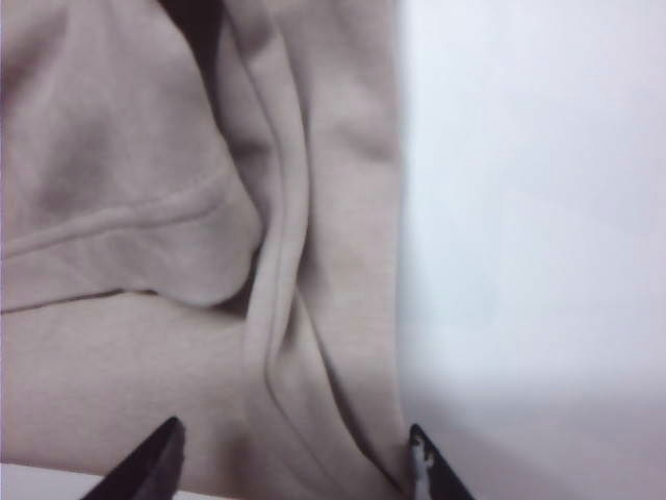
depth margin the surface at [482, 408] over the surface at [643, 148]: 2.2 cm
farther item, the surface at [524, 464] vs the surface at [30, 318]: the surface at [30, 318]
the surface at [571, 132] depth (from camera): 10.4 cm
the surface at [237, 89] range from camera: 11.7 cm
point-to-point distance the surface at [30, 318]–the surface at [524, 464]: 15.6 cm
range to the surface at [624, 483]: 11.2 cm
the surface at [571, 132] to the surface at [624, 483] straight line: 8.3 cm
